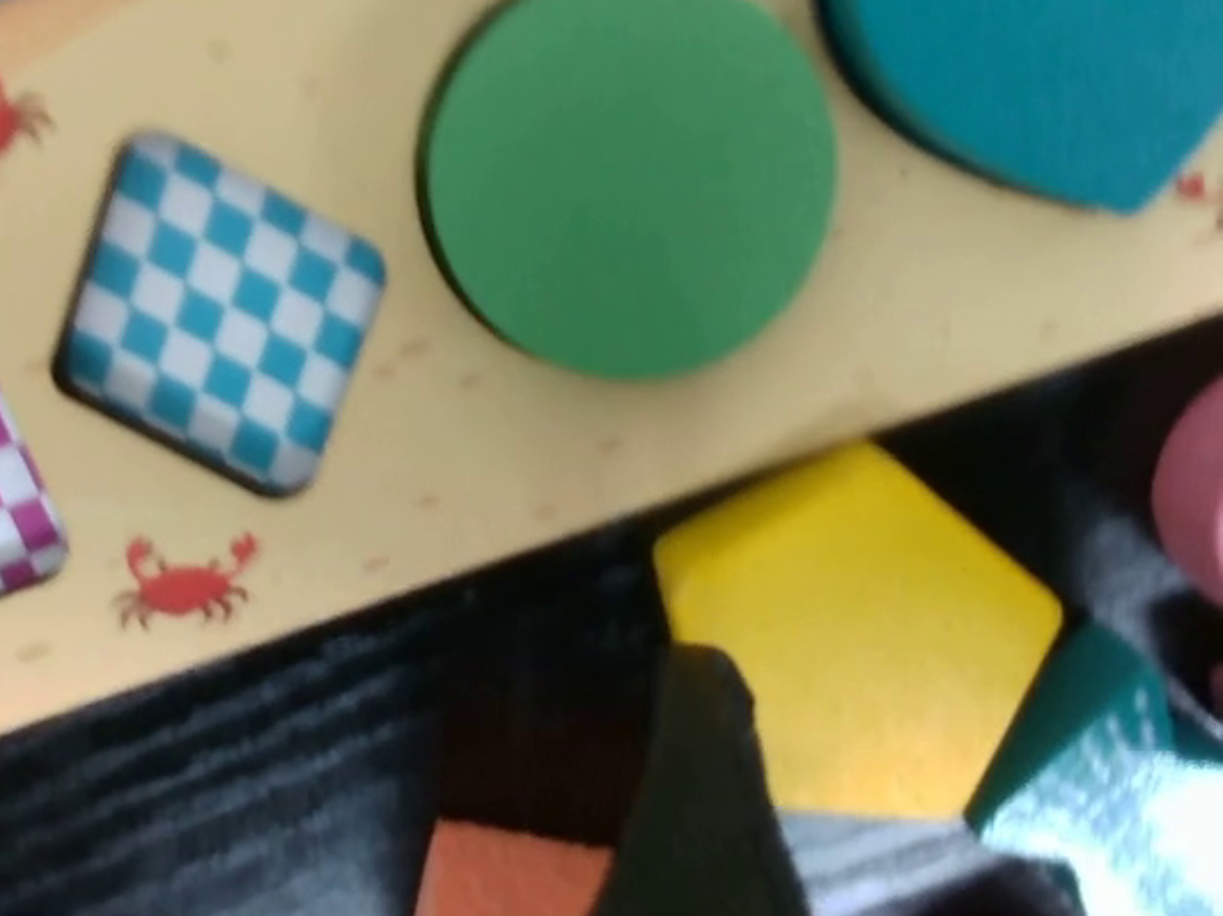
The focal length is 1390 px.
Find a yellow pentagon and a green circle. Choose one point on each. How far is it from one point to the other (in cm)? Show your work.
Yellow pentagon: pixel (889, 637), depth ≈ 13.6 cm
Green circle: pixel (629, 143), depth ≈ 12.7 cm
Gap across the image ≈ 5.3 cm
Depth gap = 13.6 - 12.7 = 0.9 cm
Distance = sqrt(gap across the image^2 + depth gap^2) = sqrt(5.3^2 + 0.9^2) = 5.4 cm
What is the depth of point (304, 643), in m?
0.144
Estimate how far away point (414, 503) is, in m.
0.141
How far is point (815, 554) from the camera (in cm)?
13.4
